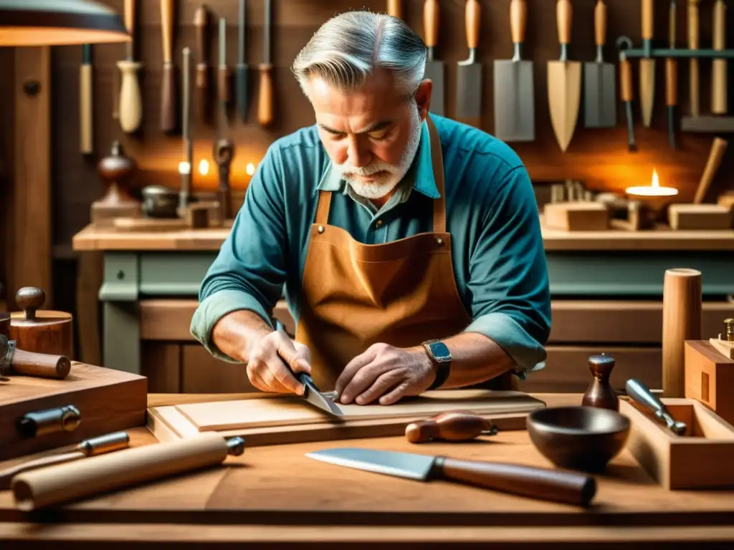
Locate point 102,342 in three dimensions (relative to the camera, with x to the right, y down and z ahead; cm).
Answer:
(-110, 28, 427)

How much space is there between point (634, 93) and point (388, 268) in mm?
2432

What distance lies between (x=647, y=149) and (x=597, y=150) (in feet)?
0.72

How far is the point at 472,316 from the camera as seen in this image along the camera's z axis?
2.54 m

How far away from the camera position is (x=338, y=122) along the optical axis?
227 cm

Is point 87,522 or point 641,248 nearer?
point 87,522

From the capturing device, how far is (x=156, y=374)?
4051 mm

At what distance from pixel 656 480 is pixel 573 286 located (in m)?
2.43

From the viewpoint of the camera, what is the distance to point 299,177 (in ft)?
8.60

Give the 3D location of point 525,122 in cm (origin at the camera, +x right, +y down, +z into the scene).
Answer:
(69, -67, 447)

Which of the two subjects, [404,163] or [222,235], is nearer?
[404,163]

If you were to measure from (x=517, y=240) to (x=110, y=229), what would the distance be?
2.21 metres

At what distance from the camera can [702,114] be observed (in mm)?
4531

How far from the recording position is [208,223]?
4.23 metres

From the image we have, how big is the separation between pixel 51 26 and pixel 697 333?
142 cm

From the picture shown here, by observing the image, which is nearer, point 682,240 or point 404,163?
point 404,163

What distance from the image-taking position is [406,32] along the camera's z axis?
2.30m

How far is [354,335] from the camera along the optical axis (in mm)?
2635

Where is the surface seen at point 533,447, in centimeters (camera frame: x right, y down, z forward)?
(29, 30, 178)

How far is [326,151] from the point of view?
2.51 meters

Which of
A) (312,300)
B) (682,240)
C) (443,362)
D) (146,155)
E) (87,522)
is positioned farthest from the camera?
(146,155)

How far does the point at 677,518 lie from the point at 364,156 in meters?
1.16

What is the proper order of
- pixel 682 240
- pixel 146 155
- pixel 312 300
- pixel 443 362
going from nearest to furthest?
pixel 443 362 → pixel 312 300 → pixel 682 240 → pixel 146 155
